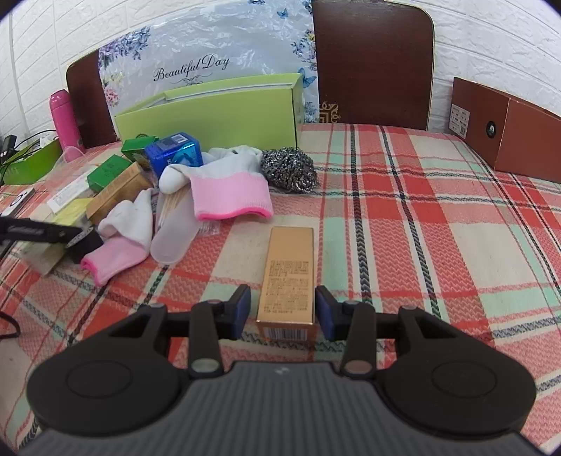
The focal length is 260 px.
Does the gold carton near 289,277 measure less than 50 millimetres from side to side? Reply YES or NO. YES
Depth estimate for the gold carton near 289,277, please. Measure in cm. Estimated at 13.9 centimetres.
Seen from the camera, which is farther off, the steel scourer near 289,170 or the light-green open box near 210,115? The light-green open box is more distant.
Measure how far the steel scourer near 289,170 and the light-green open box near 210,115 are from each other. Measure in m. My estimate is 0.141 metres.
